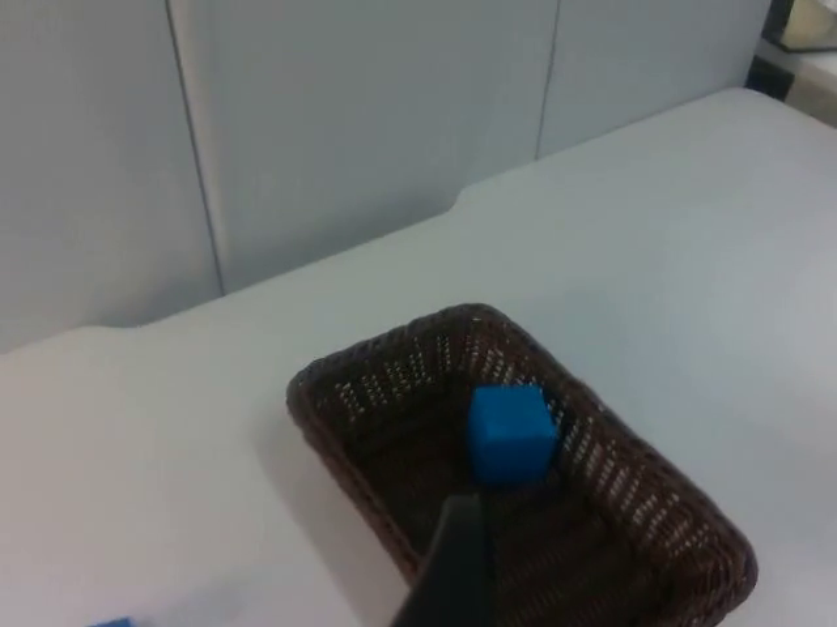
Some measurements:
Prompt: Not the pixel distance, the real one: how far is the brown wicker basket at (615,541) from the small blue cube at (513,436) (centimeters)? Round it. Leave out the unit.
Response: 10

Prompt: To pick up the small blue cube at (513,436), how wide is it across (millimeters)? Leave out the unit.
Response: 66

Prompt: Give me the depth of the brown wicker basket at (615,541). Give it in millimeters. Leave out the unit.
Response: 554

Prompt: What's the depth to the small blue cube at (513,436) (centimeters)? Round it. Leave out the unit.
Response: 55

